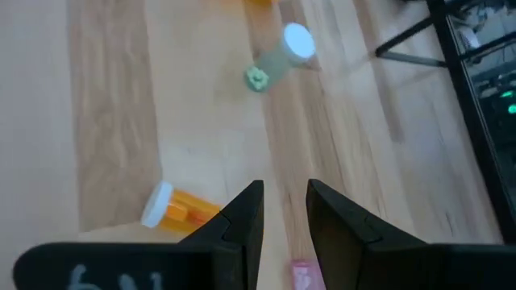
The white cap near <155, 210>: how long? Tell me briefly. 2.7 cm end to end.
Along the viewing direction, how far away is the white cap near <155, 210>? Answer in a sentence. Its depth is about 14.4 cm.
